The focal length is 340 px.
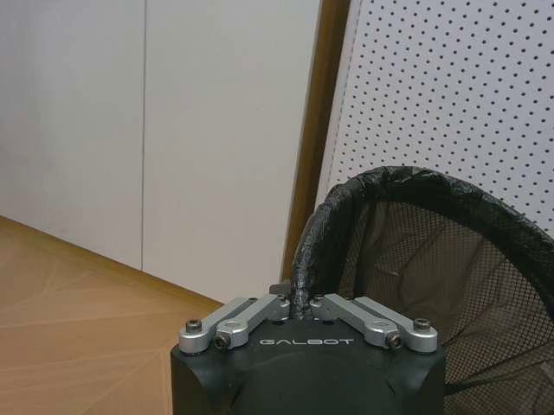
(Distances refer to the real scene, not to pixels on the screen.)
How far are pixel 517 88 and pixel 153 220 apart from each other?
76.0cm

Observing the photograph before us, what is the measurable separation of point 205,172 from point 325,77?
315 millimetres

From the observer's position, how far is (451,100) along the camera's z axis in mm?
512

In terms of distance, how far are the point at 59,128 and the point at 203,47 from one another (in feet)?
1.61

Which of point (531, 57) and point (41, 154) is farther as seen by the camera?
point (41, 154)

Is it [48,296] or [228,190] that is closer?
[228,190]

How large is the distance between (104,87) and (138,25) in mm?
172

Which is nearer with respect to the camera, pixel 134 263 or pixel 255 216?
pixel 255 216

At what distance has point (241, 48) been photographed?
2.124 feet

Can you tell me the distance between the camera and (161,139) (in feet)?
2.53

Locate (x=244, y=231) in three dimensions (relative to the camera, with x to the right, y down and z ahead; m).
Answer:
(-0.071, 0.038, 0.736)

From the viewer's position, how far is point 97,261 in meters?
1.05

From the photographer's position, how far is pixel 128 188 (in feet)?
2.77

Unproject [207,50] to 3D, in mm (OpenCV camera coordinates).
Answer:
(-140, -326, 677)

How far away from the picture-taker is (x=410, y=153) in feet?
1.81

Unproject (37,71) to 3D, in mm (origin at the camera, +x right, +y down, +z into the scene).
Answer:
(-620, -369, 875)

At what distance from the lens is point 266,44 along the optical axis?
626 millimetres

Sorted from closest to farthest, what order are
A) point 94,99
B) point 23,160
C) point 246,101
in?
1. point 246,101
2. point 94,99
3. point 23,160

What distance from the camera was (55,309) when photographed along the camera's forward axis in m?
0.84

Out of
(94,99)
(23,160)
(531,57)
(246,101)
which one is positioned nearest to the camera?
(531,57)

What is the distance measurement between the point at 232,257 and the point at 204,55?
0.43 meters

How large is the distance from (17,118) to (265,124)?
2.498ft

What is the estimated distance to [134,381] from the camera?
0.68m
